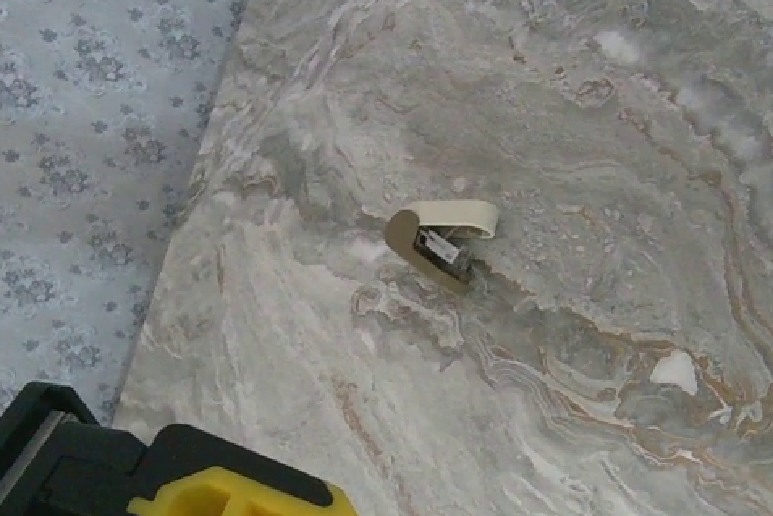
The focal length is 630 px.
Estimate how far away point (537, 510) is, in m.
0.317
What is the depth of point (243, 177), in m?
0.569
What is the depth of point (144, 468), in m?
0.126
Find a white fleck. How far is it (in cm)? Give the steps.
Location: (676, 369)
Opposite edges: (657, 363), (694, 375)
Apparent span = √((694 − 657)² + (375 − 363)²) = 39 px
Physical span ≈ 1.6 cm
Distance = focal length × physical span / apparent span = 630 × 1.6 / 39 = 25.8 cm
